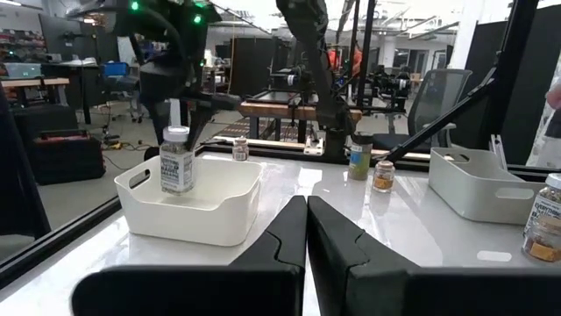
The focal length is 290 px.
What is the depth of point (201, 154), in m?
0.772
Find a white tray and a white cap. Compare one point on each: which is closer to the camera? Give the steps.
White tray: pixel (207, 216), depth ≈ 36.5 cm
White cap: pixel (176, 132), depth ≈ 41.8 cm
Depths: 36.5 < 41.8
Closer to the camera: white tray
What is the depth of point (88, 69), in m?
3.740
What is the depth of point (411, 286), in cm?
3.7
